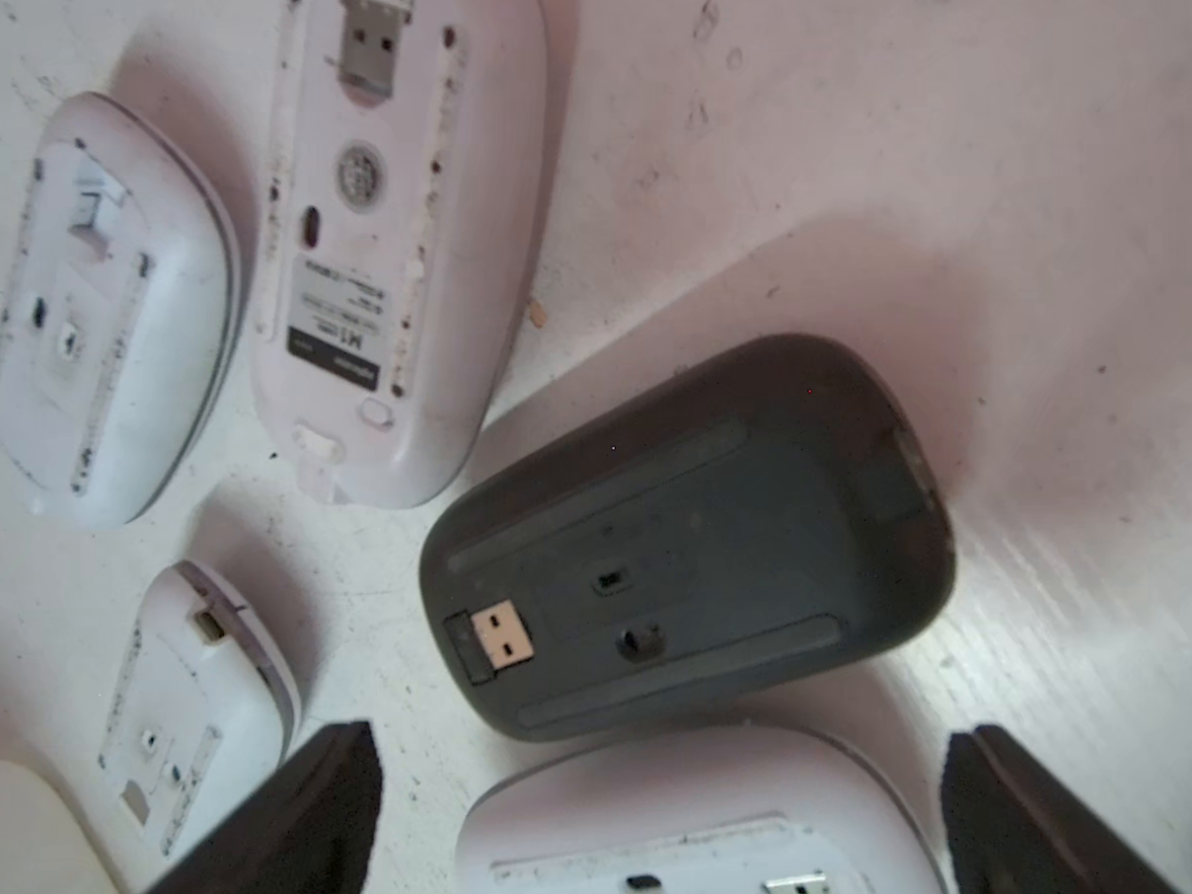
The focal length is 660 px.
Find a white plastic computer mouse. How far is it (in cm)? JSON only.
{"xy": [721, 851], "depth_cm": 13.2}
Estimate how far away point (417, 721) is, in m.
0.19
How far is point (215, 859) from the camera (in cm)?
7.0
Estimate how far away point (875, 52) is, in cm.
11.0
